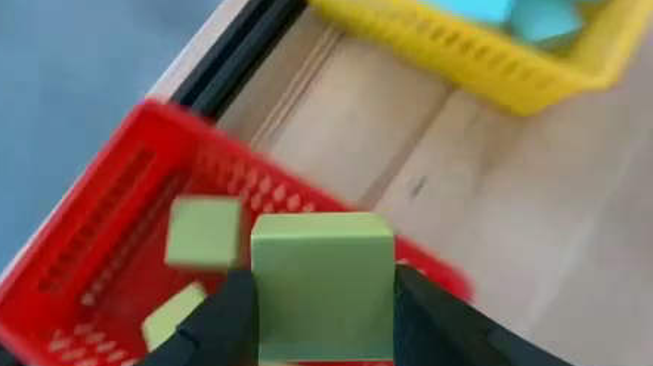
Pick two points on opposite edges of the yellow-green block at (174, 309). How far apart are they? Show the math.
True span ≈ 3.3 cm
Edge pixels: (144, 340), (200, 285)
Apparent span = √((200 - 144)² + (340 - 285)²) = 78 px
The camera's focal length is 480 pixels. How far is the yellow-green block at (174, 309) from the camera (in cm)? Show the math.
Depth = focal length · true span / apparent span = 480 · 3.3 / 78 = 20.3 cm
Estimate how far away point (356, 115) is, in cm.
24.9
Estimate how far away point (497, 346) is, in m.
0.069
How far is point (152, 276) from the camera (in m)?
0.236
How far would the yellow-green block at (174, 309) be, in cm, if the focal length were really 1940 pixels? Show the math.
Depth = focal length · true span / apparent span = 1940 · 3.3 / 78 = 82.1 cm
